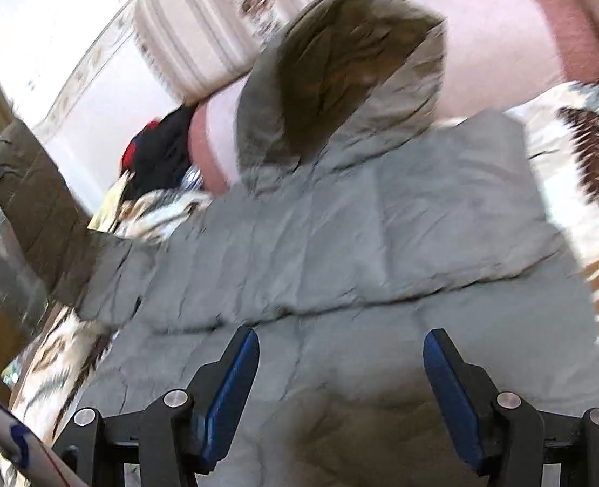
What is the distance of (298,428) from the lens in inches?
7.36

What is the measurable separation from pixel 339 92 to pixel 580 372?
0.436 metres

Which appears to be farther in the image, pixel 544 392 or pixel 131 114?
pixel 131 114

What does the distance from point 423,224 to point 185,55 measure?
59.2 cm

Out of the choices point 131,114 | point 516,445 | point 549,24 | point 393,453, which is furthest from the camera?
point 131,114

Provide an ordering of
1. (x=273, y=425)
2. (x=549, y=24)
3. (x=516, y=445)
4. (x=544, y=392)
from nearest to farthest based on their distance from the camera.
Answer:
1. (x=516, y=445)
2. (x=544, y=392)
3. (x=273, y=425)
4. (x=549, y=24)

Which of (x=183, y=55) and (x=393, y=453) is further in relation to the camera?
(x=183, y=55)

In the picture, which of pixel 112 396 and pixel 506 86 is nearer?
pixel 112 396

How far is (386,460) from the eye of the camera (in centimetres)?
14.3

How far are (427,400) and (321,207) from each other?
216mm

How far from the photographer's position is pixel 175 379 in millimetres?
278

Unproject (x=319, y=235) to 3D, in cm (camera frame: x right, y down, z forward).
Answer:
(1.7, -0.7, 29.5)

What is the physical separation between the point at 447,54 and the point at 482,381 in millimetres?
474

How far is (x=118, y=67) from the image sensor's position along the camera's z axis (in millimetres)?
844

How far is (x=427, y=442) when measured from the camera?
139 millimetres

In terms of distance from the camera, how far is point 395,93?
356mm

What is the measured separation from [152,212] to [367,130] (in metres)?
0.547

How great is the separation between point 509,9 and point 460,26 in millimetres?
88

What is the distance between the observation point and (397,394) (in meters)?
0.169

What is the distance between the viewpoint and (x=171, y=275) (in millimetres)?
362

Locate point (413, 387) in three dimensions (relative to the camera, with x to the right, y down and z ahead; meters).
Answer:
(0.063, 0.082, 0.167)

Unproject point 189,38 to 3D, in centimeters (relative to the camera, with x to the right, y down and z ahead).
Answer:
(-23.0, -39.9, 53.9)

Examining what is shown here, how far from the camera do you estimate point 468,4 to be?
360 mm
